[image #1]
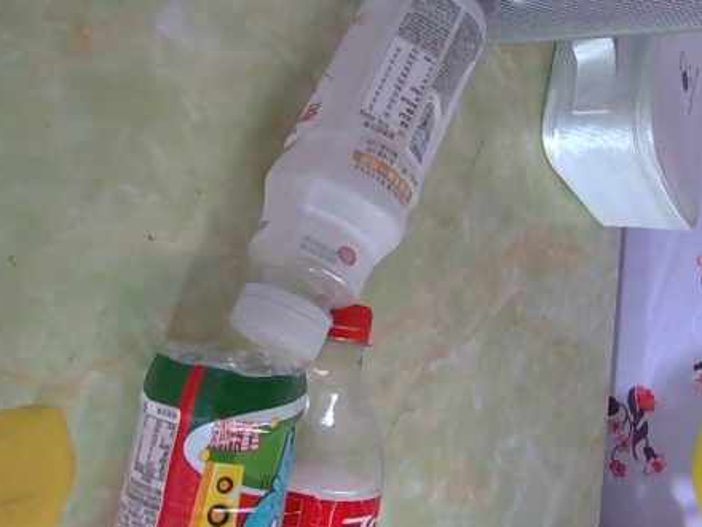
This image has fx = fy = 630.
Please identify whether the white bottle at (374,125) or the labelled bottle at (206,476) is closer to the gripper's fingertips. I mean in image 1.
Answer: the labelled bottle
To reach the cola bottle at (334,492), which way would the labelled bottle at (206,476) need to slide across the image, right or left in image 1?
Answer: right
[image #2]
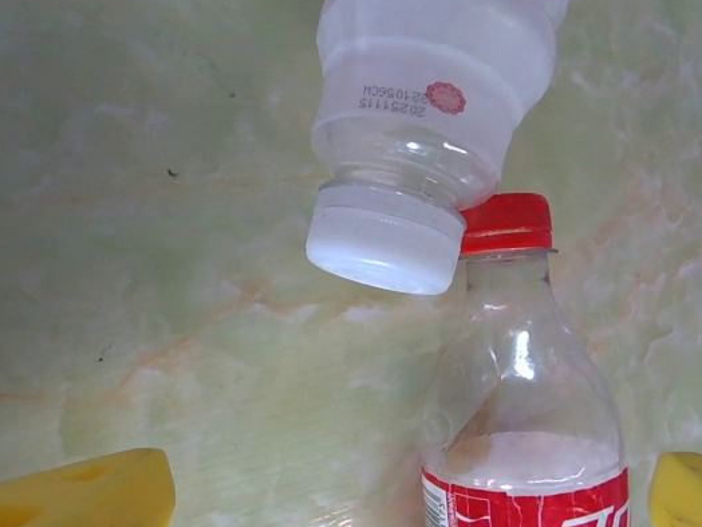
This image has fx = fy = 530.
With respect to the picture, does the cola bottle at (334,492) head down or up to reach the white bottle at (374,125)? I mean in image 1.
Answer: up
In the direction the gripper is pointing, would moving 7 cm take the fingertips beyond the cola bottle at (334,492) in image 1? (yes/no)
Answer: no
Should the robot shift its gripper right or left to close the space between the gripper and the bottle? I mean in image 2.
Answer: right
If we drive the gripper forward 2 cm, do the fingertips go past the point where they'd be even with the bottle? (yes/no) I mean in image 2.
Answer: no
